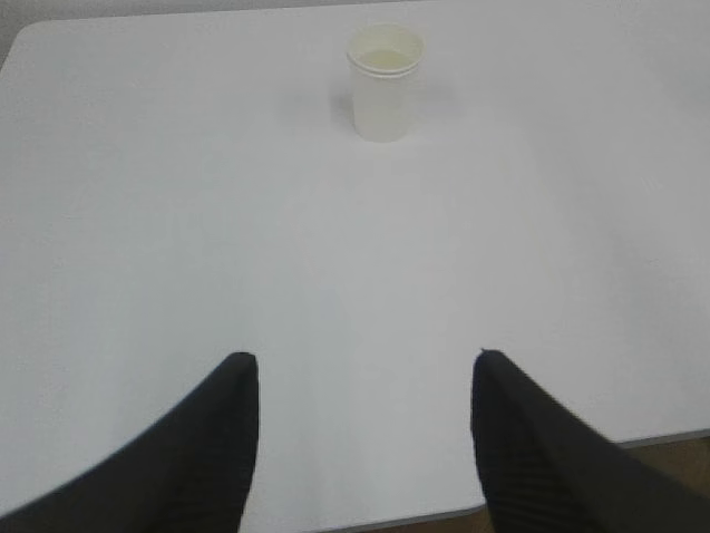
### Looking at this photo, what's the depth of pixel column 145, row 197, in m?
0.486 meters

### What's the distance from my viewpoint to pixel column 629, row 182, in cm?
50.1 centimeters

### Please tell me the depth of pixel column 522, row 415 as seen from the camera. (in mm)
90 millimeters

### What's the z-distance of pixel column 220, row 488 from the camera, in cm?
9.5 centimeters

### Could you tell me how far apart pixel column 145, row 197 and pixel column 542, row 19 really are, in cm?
50.9 centimeters

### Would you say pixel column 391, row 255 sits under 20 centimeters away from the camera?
no

